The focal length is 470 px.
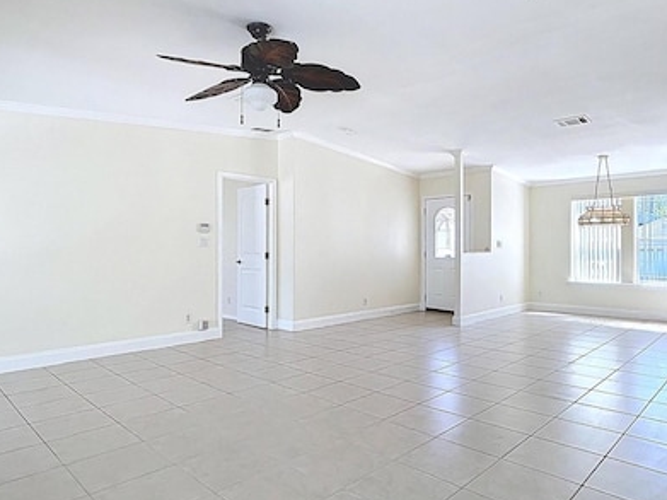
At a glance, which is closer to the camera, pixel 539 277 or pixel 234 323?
pixel 234 323

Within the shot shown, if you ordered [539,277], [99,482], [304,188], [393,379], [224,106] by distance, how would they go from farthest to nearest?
[539,277] → [304,188] → [224,106] → [393,379] → [99,482]

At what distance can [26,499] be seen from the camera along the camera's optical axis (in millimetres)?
2395

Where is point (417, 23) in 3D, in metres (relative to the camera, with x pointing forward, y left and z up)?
(3.08, -0.56, 1.50)

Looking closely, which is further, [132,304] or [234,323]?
[234,323]

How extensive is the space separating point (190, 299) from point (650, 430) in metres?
4.93

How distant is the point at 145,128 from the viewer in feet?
18.4

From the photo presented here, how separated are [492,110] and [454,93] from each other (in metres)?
0.70

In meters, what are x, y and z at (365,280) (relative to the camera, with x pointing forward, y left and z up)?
(7.83, -0.56, -0.51)

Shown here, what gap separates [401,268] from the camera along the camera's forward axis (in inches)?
336

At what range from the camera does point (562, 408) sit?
342 centimetres

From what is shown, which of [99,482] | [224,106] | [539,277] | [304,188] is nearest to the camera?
[99,482]

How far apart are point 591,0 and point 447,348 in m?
3.90

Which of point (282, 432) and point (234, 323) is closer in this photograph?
point (282, 432)

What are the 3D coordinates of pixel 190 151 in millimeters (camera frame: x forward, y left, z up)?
(5975, 1760, 1229)

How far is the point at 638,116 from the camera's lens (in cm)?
480

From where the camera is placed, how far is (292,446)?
9.49 feet

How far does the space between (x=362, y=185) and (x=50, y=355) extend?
485cm

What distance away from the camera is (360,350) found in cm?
547

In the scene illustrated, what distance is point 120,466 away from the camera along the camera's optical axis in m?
2.69

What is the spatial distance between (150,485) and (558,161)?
23.0ft

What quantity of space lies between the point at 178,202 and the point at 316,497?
4391mm

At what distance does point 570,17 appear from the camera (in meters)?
2.92
